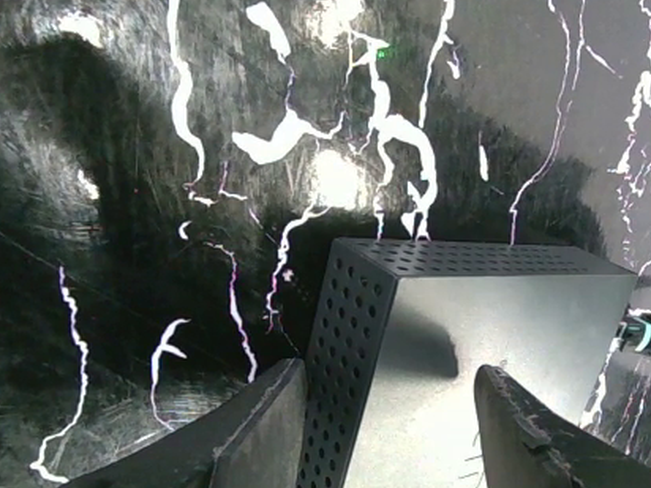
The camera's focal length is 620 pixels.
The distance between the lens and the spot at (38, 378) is 119 millimetres.
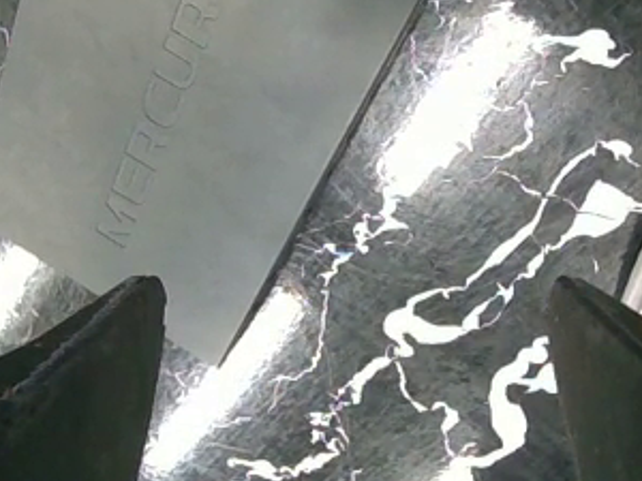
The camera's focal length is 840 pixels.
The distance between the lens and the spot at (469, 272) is 260 millimetres.
